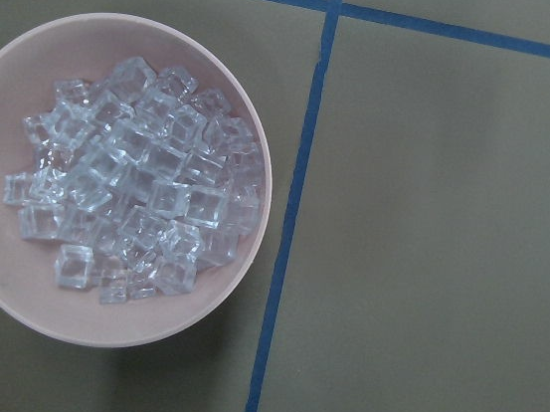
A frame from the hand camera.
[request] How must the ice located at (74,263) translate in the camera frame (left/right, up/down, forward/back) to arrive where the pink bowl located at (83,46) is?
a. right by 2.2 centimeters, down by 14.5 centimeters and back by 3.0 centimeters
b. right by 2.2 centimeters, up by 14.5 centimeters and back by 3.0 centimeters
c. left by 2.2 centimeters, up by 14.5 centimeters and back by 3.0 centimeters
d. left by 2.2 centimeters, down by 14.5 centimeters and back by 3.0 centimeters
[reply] b
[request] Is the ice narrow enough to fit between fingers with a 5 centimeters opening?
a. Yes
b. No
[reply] a
